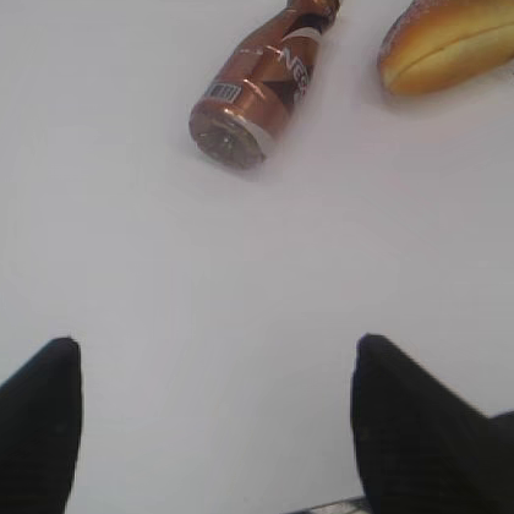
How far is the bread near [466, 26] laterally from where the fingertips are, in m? Maybe 0.162 meters to the right.
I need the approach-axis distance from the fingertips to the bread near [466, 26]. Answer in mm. I'd say 307 millimeters.
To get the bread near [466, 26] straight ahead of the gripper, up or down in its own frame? Move up.
